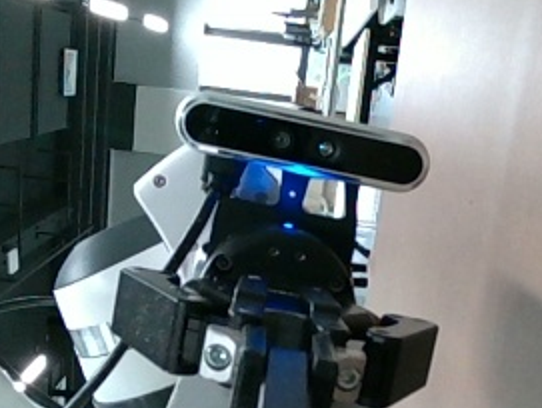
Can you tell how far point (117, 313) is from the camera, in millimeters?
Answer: 311 millimeters
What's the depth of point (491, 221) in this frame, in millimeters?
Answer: 605 millimeters
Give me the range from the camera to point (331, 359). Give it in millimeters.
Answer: 231 millimeters
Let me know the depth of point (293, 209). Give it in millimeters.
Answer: 326 millimeters
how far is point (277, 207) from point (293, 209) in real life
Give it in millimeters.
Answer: 7 millimeters
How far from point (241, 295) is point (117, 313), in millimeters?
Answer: 63 millimeters
